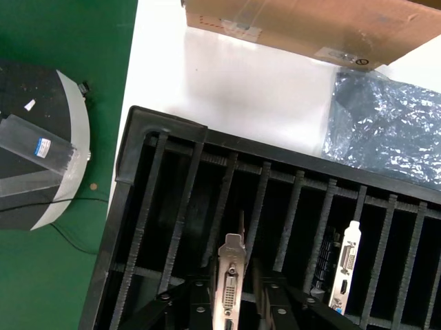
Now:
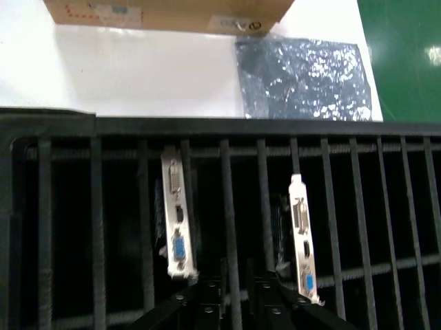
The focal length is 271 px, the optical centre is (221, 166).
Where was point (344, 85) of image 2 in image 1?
[437, 141]
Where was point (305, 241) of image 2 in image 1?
[345, 280]
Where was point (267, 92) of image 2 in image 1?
[353, 128]
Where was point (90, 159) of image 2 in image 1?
[192, 157]
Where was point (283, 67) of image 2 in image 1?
[377, 108]
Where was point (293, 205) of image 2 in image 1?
[344, 246]
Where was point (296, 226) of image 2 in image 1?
[341, 265]
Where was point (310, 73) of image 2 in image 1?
[403, 120]
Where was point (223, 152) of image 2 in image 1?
[297, 181]
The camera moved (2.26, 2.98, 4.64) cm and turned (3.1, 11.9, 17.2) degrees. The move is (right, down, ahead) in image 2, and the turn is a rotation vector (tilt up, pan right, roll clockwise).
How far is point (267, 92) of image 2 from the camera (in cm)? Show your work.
In image 1: (353, 128)
Lens distortion: small
Without the rotation = (353, 128) rotated by (-3.1, -11.9, -17.2) degrees = (276, 118)
Parallax in y = 118 - 92 = 26 px
Pixels from centre = 118 - 166 = -48 px
Depth = (focal length * move down - pixels from centre * move ahead) / parallax = (271 * 2.98 - (-48) * 4.64) / 26 = (807.58 - (-222.72)) / 26 = 1030.3 / 26 = 39.6 cm
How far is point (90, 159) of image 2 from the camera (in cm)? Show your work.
In image 1: (192, 157)
Lens distortion: small
Without the rotation = (192, 157) rotated by (-3.1, -11.9, -17.2) degrees = (135, 189)
Parallax in x = 135 - 90 = 45 px
Pixels from centre = 135 - 221 = -86 px
Depth = (focal length * move right - pixels from centre * move ahead) / parallax = (271 * 2.26 - (-86) * 4.64) / 45 = (612.46 - (-399.04)) / 45 = 1011.5 / 45 = 22.5 cm
